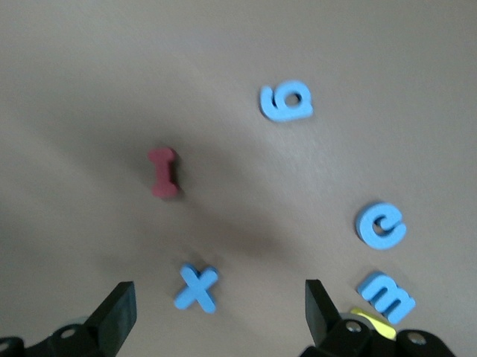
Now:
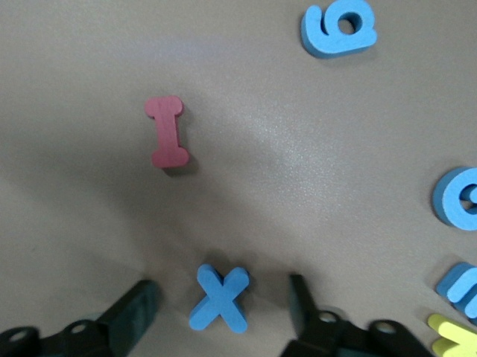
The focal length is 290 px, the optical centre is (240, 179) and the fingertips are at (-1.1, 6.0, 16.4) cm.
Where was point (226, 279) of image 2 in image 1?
[201, 275]
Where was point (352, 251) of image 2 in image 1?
[297, 261]
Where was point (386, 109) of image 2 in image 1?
[320, 160]
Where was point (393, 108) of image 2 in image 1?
[325, 160]
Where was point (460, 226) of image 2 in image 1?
[372, 245]
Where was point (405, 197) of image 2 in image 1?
[335, 223]
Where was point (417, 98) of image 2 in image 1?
[342, 153]
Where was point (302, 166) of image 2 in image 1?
[260, 198]
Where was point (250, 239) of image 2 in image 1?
[220, 247]
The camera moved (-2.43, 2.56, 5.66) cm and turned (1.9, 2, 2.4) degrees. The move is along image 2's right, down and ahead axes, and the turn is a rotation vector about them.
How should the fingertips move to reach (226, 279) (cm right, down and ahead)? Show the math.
Match in image 1: (201, 275)
Lens distortion: small
Corrected for the turn = (201, 275) rotated by (-1.9, -2, -2.4) degrees = (194, 288)
Disparity in x = 194 - 226 = -32 px
Pixels from centre = 194 - 240 = -46 px
Depth = (focal length × move right - pixels from centre × move ahead) / disparity = (290 × (-2.43) - (-46) × 5.66) / (-32) = (-704.7 - (-260.36)) / (-32) = -444.34 / (-32) = 13.9 cm
Right of the camera = (x - centre x) × depth / focal length = (226 - 240) × 13.9 / 290 = -0.7 cm
Down from the camera = (y - centre y) × depth / focal length = (279 - 179) × 13.9 / 290 = 4.8 cm
Offset = (right, down, depth) - fingertips = (-0.7, 4.8, 13.9) - (-1.1, 6.0, 16.4) = (0.4, -1.2, -2.5) cm
Would closing now pinch that exact spot? maybe
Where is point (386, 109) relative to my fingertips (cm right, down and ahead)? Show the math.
Match in image 1: (320, 160)
Lens distortion: small
Corrected for the turn = (320, 160) rotated by (-1.9, -2, -2.4) degrees = (308, 167)
Disparity in x = 308 - 386 = -78 px
Pixels from centre = 308 - 240 = 68 px
Depth = (focal length × move right - pixels from centre × move ahead) / disparity = (290 × (-2.43) - 68 × 5.66) / (-78) = (-704.7 - 384.88) / (-78) = -1089.58 / (-78) = 14.0 cm
Right of the camera = (x - centre x) × depth / focal length = (386 - 240) × 14.0 / 290 = 7.0 cm
Down from the camera = (y - centre y) × depth / focal length = (109 - 179) × 14.0 / 290 = -3.4 cm
Offset = (right, down, depth) - fingertips = (7.0, -3.4, 14.0) - (-1.1, 6.0, 16.4) = (8.1, -9.4, -2.4) cm
Would closing now pinch that exact spot? no
